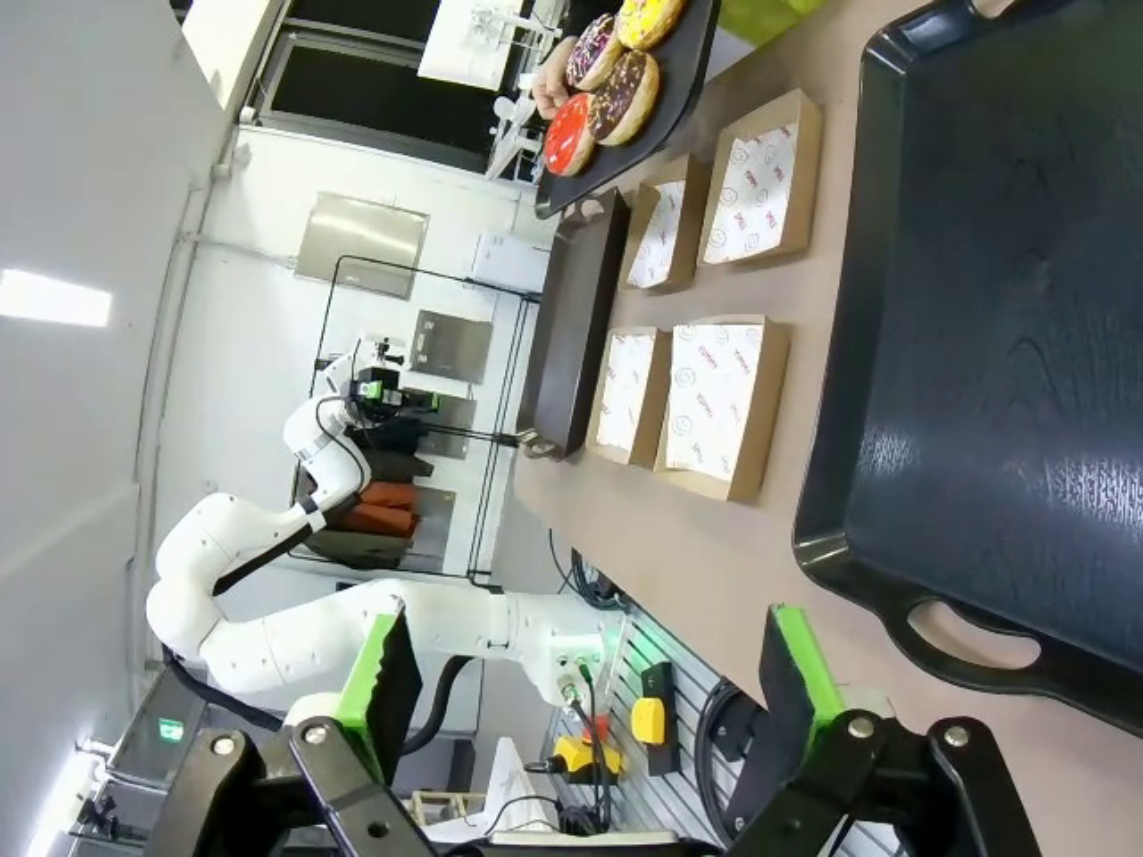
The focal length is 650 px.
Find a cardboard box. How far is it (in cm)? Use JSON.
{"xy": [649, 411], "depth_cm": 64.4}
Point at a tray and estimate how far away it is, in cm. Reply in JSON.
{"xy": [974, 477], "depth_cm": 29.4}
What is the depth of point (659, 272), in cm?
68.1
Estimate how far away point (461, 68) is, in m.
2.704
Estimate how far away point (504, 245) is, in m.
4.166
